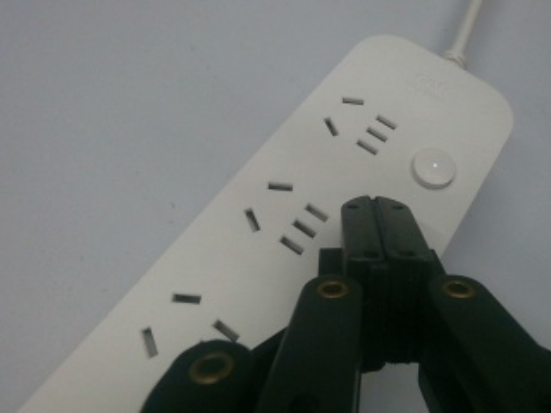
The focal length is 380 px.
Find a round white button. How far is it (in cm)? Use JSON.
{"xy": [433, 164], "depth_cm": 12.2}
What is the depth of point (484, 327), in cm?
6.0
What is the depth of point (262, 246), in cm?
10.8
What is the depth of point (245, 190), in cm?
11.5
